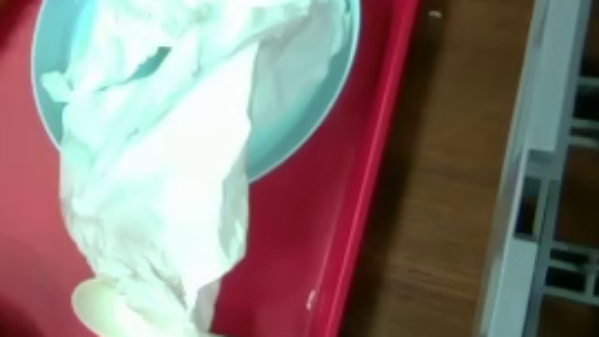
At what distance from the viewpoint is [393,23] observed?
36.0 centimetres

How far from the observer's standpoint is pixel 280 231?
0.36m

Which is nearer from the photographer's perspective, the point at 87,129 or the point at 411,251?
the point at 411,251

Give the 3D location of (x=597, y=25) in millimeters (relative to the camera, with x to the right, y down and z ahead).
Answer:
(130, -64, 343)

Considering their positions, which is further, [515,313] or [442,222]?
[442,222]

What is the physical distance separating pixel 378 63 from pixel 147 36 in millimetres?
119

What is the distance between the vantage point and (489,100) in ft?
1.15

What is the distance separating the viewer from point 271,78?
1.065 ft

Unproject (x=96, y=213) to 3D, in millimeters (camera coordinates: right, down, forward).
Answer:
(-100, 23, 347)

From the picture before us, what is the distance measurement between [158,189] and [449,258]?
0.14 meters

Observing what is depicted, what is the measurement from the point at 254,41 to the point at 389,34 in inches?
2.97

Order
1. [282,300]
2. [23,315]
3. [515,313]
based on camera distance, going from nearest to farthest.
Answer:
[515,313], [282,300], [23,315]

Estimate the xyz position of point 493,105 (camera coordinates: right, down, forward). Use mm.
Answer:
(87, -30, 350)

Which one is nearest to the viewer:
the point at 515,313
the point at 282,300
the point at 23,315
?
the point at 515,313

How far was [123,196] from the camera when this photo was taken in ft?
1.13

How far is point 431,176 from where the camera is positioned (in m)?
0.35

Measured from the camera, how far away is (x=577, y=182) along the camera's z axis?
0.33 metres

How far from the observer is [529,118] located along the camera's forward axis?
247 millimetres

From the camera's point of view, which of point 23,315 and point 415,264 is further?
point 23,315

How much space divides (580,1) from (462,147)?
4.32 inches

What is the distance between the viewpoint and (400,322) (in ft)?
1.11

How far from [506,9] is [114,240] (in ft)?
0.71

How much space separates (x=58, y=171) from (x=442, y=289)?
0.21m
